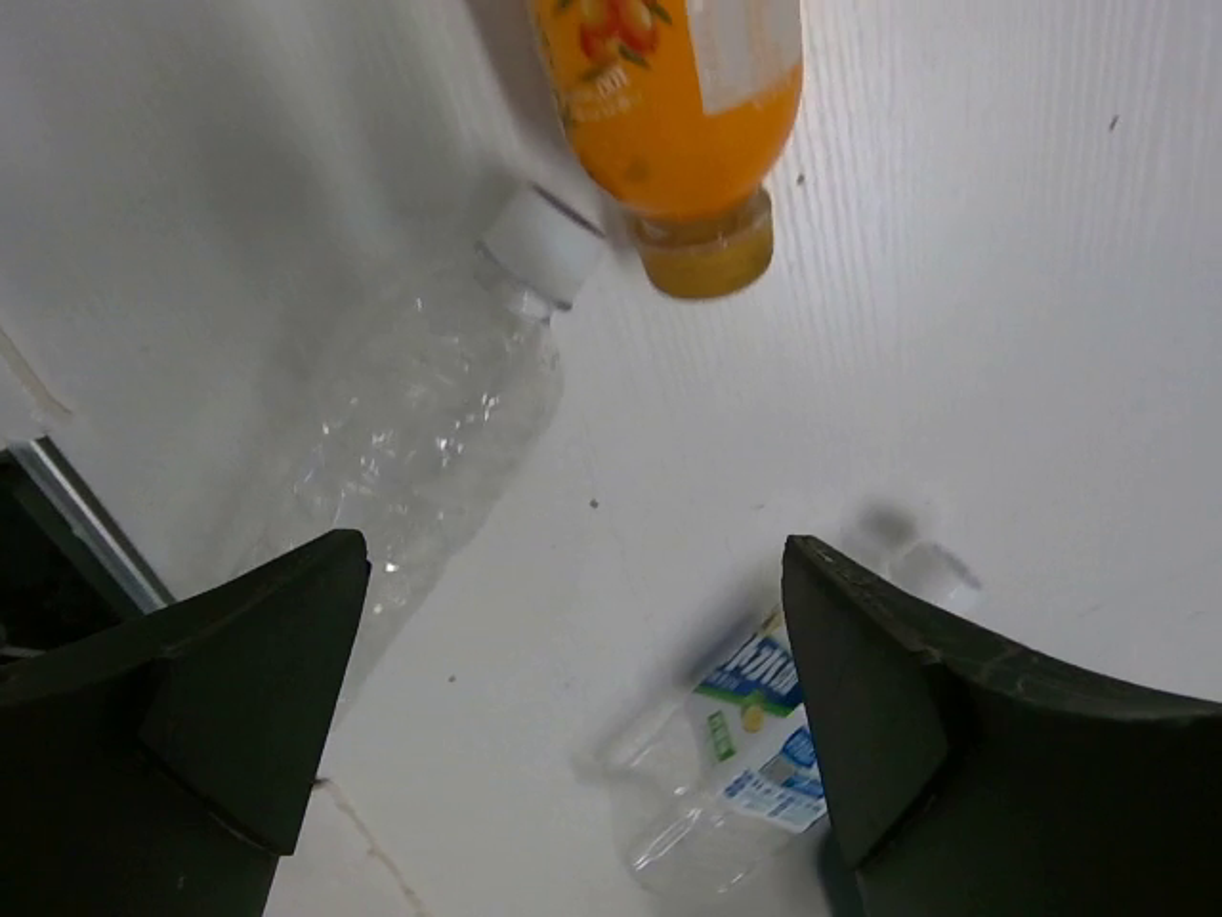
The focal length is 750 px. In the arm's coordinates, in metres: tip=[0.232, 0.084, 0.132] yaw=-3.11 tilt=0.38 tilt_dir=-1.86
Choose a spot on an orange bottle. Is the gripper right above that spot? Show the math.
Orange bottle: at (676, 90)
Spot straight below the gripper: (539, 334)
Offset right in the picture ≈ 0.030 m
Offset up in the picture ≈ 0.079 m
Picture right, in the arm's axes = (cos(yaw), sin(yaw)) = (cos(-3.11), sin(-3.11)) = (-1.000, -0.032)
Picture up, in the arm's axes = (-sin(yaw), cos(yaw)) = (0.032, -1.000)
Move = offset right × picture right + offset up × picture up = 0.030 × (-1.000, -0.032) + 0.079 × (0.032, -1.000) = (-0.027, -0.080) m
New position = tip + move = (0.232, 0.084) + (-0.027, -0.080) = (0.205, 0.004) m
Length of the move = √((-0.027)² + (-0.080)²) = 0.084 m
Lined up (within 0.02 m)? 0.084 ≥ 0.02, so no
